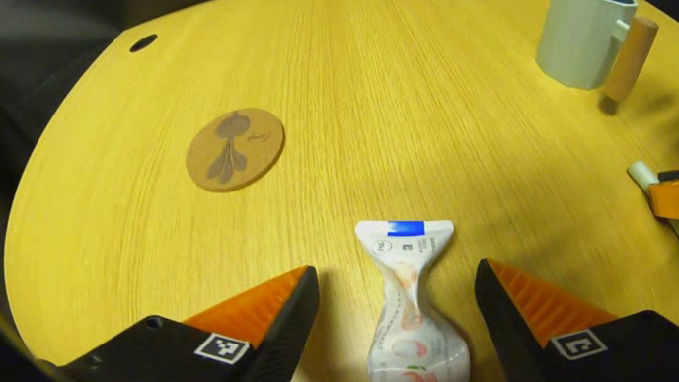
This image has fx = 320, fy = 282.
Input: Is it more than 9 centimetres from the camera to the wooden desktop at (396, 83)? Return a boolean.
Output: true
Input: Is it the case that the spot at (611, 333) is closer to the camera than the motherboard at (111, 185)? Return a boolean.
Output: can't see any motherboard
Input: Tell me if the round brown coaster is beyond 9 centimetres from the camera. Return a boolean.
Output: true
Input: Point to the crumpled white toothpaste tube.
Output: (414, 341)
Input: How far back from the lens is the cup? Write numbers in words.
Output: fifteen centimetres
